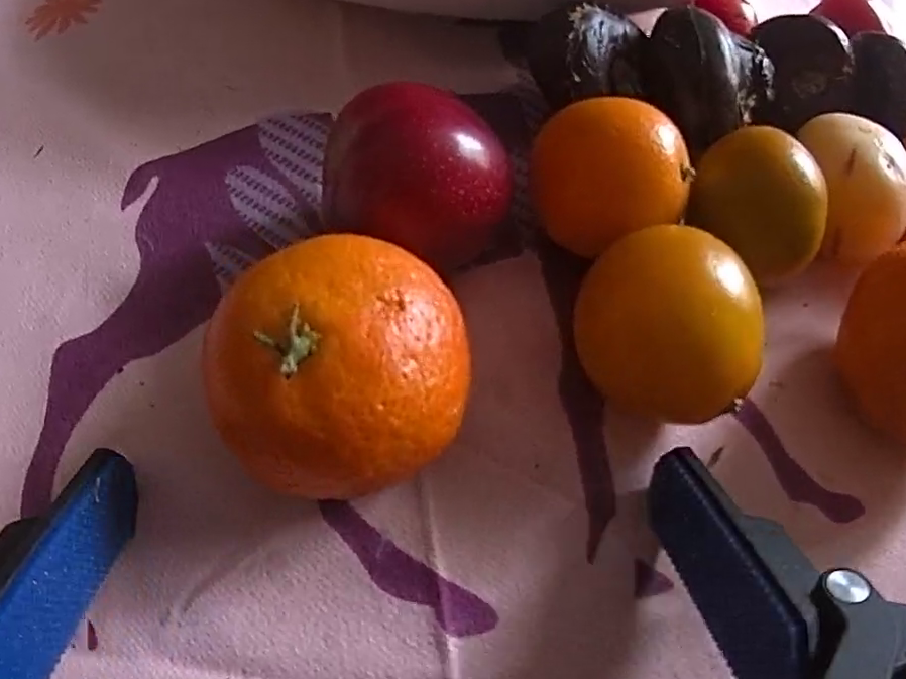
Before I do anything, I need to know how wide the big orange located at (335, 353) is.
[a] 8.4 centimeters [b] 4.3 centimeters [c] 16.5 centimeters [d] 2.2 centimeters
b
